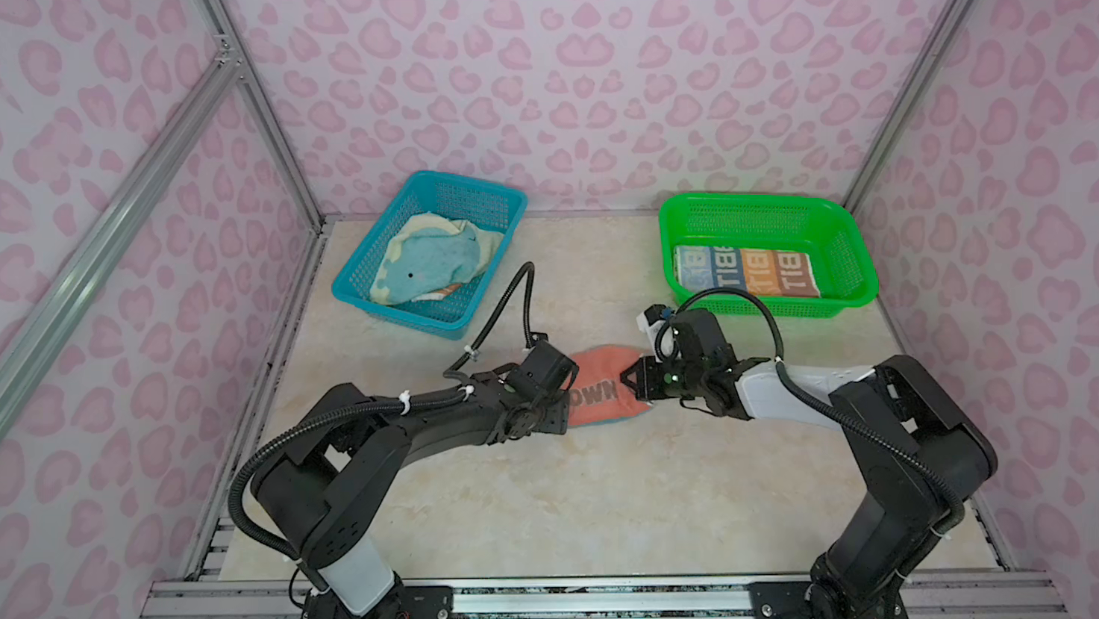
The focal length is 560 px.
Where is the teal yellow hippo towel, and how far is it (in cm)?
(434, 254), 109.4 cm
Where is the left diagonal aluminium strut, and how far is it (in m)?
(48, 325), 0.583 m
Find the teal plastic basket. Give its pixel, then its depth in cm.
(499, 210), 115.6 cm
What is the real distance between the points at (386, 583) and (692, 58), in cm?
92.0
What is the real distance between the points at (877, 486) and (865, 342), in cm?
61.6
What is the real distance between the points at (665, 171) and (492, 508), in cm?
73.8
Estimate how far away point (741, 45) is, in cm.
97.7
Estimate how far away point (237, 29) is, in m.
0.93
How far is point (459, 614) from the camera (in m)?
0.76
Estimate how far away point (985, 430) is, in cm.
88.5
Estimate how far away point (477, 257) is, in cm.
110.7
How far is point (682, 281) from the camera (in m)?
1.09
